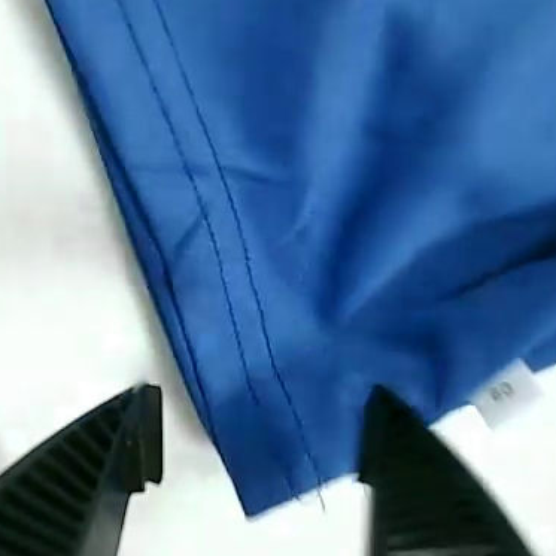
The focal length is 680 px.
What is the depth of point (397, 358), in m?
0.163
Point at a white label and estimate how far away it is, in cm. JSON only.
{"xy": [513, 388], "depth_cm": 17.0}
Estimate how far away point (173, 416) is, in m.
0.179
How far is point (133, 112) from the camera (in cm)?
14.4
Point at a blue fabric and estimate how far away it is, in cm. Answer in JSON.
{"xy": [391, 164], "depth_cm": 15.0}
